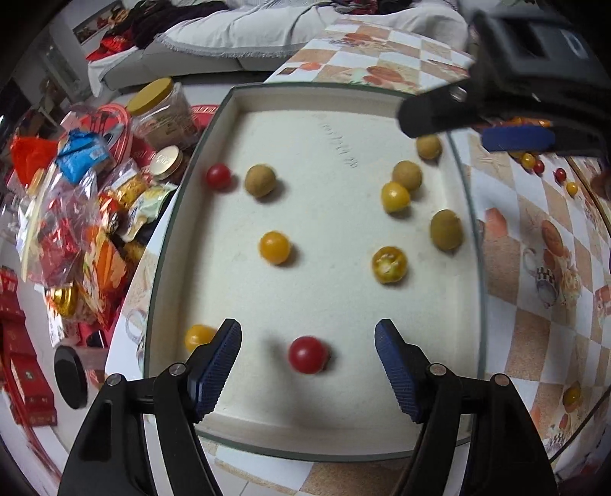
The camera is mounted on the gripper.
Query: Of the yellow-lidded jar near (161, 110) and the yellow tomato near (198, 336), which one is farther from the camera?
Result: The yellow-lidded jar.
Query: Ranking the shallow white tray near (464, 213) and the spot at (283, 113) by distance from the camera, which comes out farther?
Result: The spot at (283, 113).
Query: Which one is more distant from the lens: the spot at (389, 374) or the spot at (344, 425)?
Result: The spot at (344, 425).
Query: So how far away from us is the red cherry tomato near (308, 354) in this picture? I need it in centimetres.
Result: 12.4 cm.
Query: For the spot at (408, 319) and the spot at (396, 212), which is farther from the camera?
Result: The spot at (396, 212).
